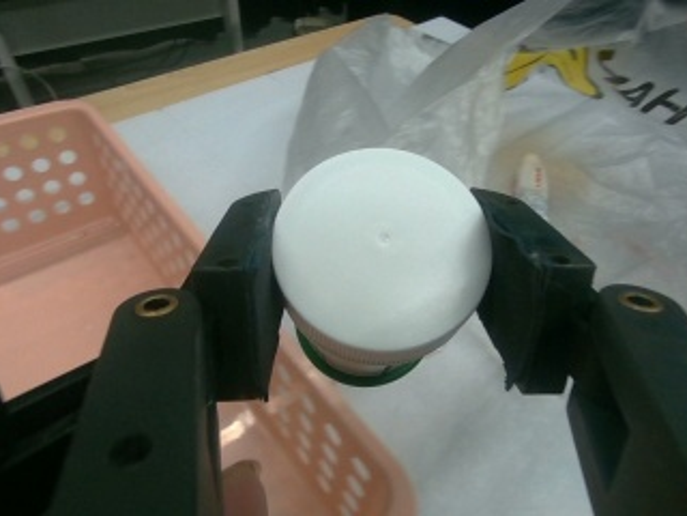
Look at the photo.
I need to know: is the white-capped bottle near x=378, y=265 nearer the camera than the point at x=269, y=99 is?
yes
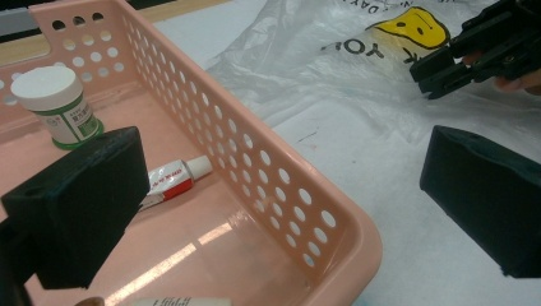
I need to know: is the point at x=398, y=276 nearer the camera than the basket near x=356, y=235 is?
no
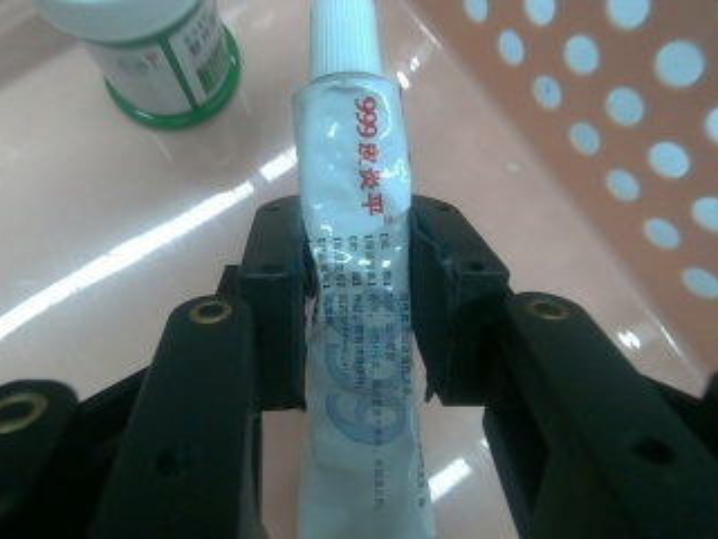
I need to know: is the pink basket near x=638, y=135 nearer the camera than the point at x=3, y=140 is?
yes
